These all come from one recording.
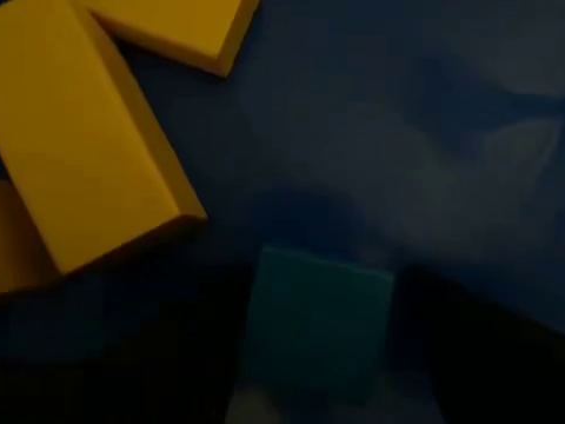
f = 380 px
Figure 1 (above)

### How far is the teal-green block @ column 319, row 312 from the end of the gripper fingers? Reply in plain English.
My estimate: 1.7 cm.

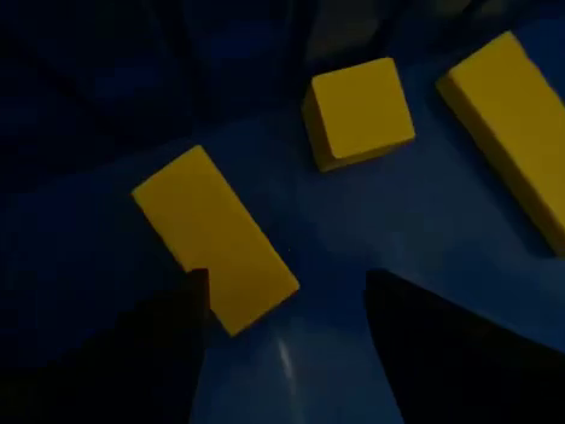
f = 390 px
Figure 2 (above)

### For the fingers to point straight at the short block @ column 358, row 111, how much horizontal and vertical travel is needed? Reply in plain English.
Jog 2.3 cm right and 4.6 cm up.

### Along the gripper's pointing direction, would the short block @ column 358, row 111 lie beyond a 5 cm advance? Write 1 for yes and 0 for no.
0

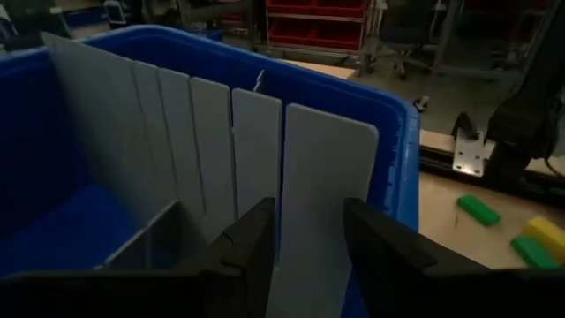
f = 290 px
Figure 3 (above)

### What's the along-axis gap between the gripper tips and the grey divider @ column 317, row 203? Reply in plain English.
Around 1.1 cm forward.

